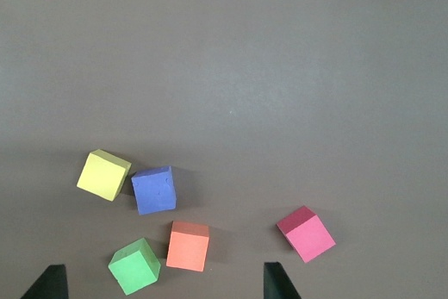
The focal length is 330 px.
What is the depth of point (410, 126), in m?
0.566
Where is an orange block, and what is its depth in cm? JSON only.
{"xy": [189, 244], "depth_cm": 53.6}
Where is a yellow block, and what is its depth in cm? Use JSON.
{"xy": [104, 172], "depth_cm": 52.6}
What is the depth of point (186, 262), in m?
0.538
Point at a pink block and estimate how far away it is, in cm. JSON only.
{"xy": [301, 227], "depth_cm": 53.0}
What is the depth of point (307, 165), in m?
0.577
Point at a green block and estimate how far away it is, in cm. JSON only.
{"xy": [135, 265], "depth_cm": 54.0}
